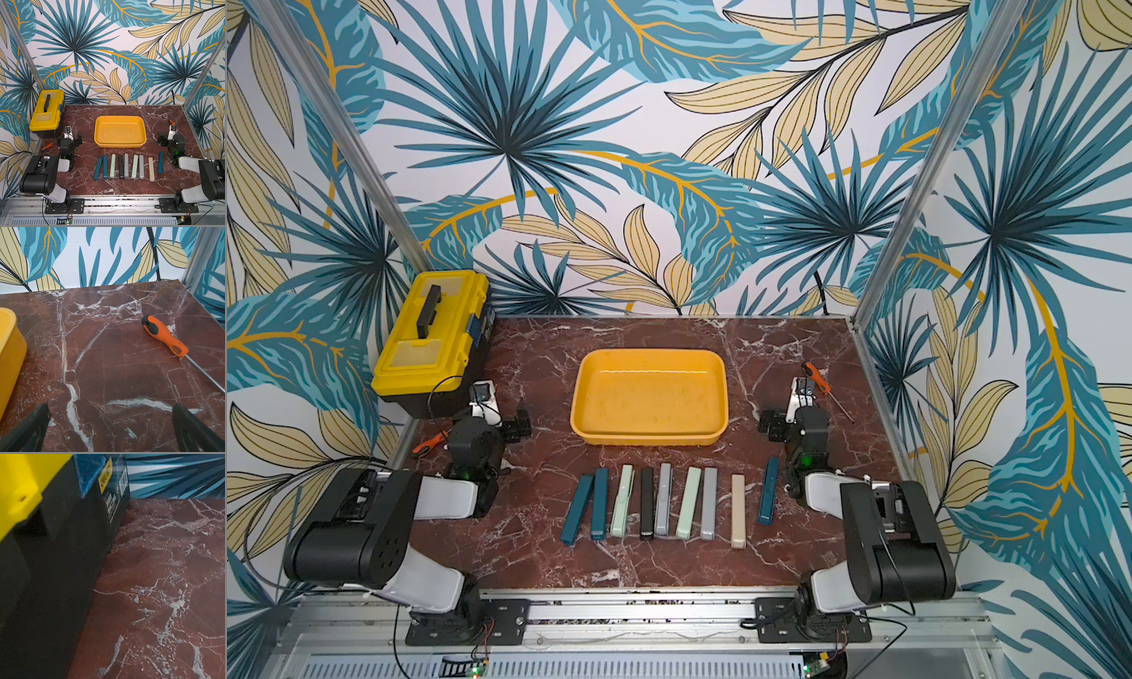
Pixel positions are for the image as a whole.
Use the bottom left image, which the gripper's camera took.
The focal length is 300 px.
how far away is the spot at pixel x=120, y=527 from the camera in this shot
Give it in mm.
approximately 391 millimetres
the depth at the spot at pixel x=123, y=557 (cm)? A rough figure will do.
approximately 34 centimetres
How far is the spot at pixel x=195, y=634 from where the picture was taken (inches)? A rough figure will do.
approximately 10 inches
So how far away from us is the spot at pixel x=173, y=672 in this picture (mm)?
approximately 222 millimetres
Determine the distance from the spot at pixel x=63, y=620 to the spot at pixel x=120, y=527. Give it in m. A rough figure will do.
approximately 0.19 metres
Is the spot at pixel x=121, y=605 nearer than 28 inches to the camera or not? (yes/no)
yes
